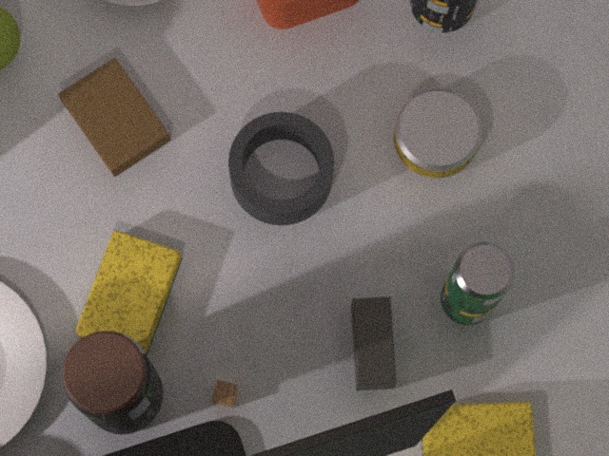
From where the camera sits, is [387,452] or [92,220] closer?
[387,452]

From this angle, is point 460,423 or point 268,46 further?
point 268,46

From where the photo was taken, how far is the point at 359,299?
1.34 metres

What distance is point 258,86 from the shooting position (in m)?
1.43

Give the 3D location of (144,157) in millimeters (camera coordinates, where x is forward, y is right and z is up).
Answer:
(1411, -160, 71)

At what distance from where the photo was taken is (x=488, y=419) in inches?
51.78

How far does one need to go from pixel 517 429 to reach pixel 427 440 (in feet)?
0.28

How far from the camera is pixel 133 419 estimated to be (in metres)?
1.26

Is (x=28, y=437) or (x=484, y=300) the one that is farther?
(x=28, y=437)

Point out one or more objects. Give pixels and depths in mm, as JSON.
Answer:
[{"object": "jar", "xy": [112, 382], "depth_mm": 1204}, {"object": "sponge", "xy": [130, 289], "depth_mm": 1354}]

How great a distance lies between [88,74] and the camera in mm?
1410

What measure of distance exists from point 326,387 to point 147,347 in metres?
0.18

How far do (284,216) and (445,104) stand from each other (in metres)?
0.20

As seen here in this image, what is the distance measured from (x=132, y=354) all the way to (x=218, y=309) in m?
0.18

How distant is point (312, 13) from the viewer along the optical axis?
1435mm

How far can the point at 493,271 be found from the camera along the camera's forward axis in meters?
1.25

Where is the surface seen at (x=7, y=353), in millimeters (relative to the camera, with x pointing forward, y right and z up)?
(1359, -285, -121)

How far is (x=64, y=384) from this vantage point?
120.5 cm
